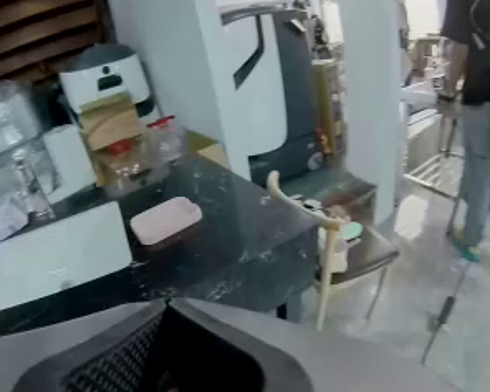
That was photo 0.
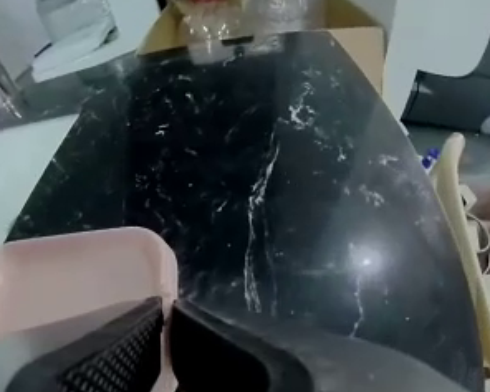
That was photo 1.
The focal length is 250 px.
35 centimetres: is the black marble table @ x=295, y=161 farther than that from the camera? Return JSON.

{"value": false}

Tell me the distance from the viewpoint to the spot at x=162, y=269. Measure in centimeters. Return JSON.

{"value_cm": 12.2}

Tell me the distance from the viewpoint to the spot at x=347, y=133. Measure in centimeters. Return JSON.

{"value_cm": 17.9}

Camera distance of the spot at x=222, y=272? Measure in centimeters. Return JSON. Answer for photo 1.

{"value_cm": 12.6}

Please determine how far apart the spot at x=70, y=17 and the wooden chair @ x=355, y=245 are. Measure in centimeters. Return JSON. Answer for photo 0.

{"value_cm": 259.7}

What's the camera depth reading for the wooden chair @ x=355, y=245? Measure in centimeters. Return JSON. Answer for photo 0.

{"value_cm": 88.9}

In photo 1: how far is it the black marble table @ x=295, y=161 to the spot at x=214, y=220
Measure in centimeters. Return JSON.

{"value_cm": 6.6}

